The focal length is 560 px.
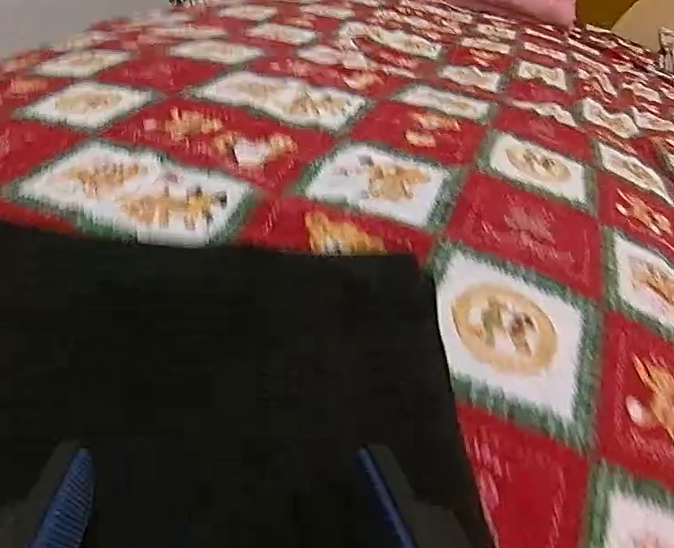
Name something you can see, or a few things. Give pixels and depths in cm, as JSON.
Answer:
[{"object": "pants", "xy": [123, 364], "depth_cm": 15.5}]

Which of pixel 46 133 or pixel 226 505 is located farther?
pixel 46 133

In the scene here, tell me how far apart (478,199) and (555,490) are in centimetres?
19.5

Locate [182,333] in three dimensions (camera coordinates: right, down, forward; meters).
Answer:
(-0.048, 0.018, 0.166)

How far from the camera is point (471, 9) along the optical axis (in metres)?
1.146

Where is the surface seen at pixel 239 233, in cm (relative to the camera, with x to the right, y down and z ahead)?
(-5.0, -2.1, 28.3)

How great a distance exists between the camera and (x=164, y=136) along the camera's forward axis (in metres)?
0.372

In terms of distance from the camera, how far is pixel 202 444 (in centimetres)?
14.0

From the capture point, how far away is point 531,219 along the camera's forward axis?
32.8 cm

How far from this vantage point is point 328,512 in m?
0.132

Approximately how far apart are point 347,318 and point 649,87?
95.3 centimetres

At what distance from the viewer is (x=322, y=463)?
14.0 cm

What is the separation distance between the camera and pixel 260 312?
0.176m

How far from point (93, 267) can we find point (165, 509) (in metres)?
0.096

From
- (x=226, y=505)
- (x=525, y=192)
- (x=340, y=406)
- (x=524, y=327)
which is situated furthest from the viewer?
(x=525, y=192)

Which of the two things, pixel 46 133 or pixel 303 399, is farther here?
pixel 46 133

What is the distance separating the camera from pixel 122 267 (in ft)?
0.606

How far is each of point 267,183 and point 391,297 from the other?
0.545ft
